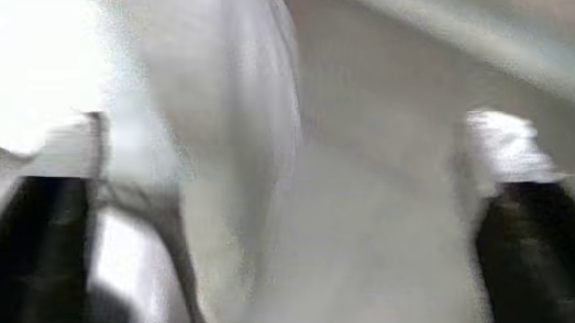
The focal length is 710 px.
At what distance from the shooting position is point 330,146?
1.08 metres

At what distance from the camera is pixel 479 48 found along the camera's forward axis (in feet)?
3.49

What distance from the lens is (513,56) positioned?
1058 mm

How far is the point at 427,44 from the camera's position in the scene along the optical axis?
1087mm

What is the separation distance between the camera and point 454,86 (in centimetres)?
107.9

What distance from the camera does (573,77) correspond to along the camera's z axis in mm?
1063

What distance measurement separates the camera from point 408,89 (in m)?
1.08

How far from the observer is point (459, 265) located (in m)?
1.05

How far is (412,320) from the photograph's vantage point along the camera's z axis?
40.83 inches

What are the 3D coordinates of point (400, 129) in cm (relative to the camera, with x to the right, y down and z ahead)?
(16.4, -4.8, 107.1)

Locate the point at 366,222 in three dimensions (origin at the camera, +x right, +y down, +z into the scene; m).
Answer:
(0.112, 0.089, 1.054)

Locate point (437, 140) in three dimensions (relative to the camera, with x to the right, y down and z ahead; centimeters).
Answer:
(21.5, -3.2, 106.7)
